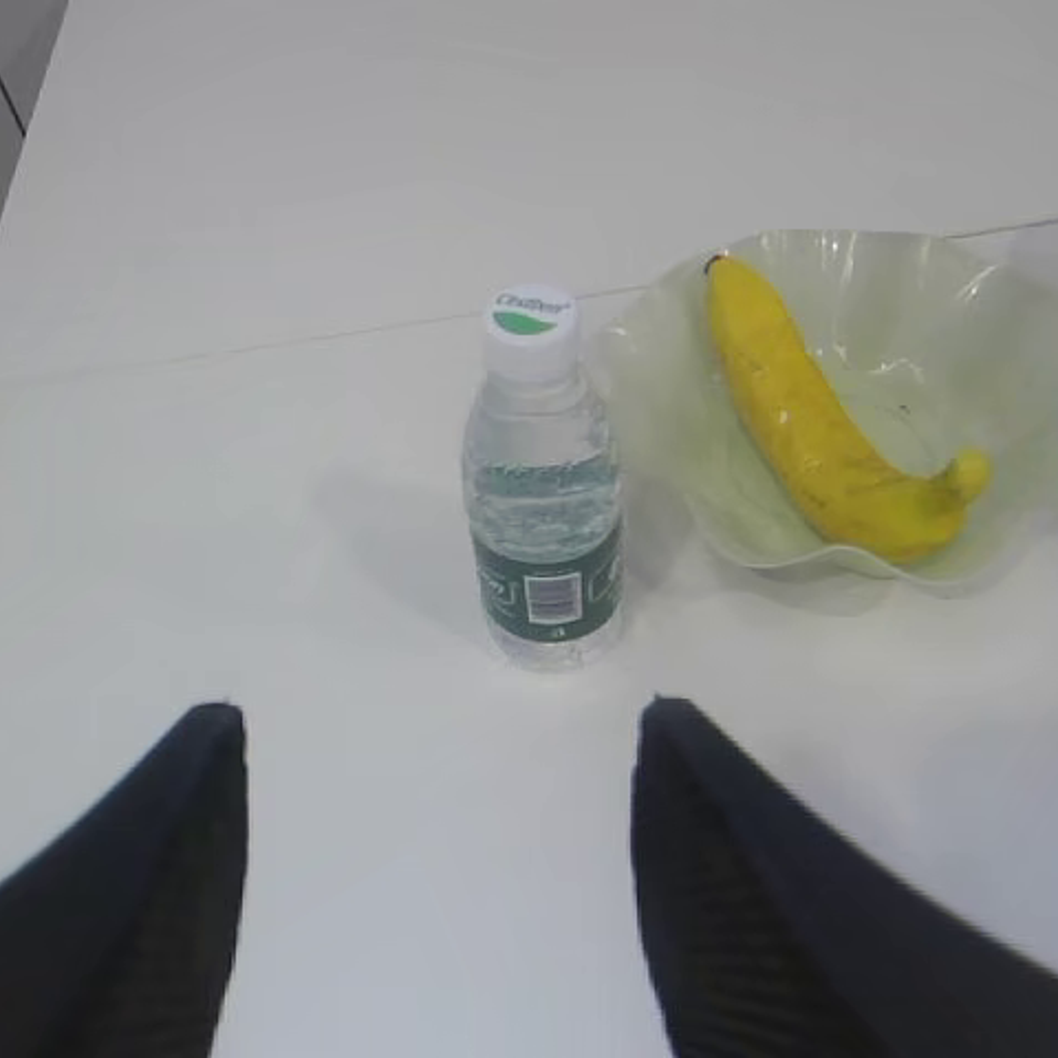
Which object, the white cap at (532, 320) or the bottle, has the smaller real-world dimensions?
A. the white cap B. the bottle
A
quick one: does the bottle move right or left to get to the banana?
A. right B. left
A
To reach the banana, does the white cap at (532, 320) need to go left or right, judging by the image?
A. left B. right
B
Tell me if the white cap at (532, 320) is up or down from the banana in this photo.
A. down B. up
B
